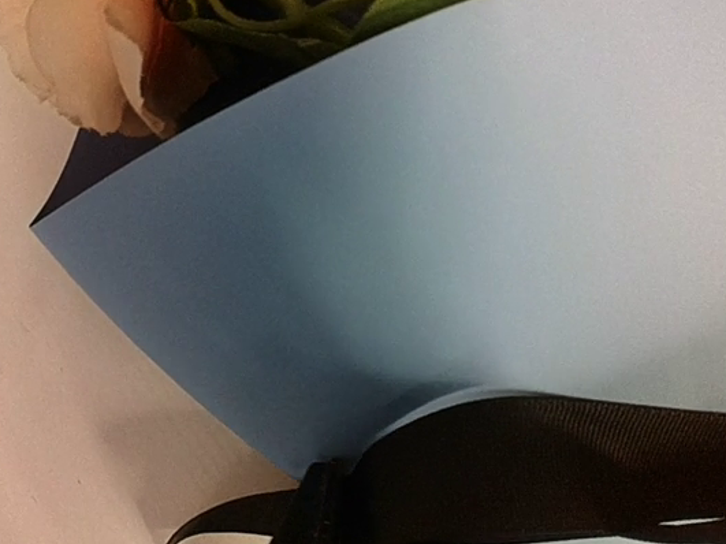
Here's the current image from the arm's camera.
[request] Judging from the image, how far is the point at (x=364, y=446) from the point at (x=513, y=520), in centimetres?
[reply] 3.2 cm
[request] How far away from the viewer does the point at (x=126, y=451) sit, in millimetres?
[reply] 121 mm
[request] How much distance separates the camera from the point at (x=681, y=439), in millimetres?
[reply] 75 mm
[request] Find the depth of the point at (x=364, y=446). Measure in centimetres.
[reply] 8.8 cm
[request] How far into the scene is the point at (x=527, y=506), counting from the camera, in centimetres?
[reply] 7.3 cm
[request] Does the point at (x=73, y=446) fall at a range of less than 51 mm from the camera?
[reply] nope
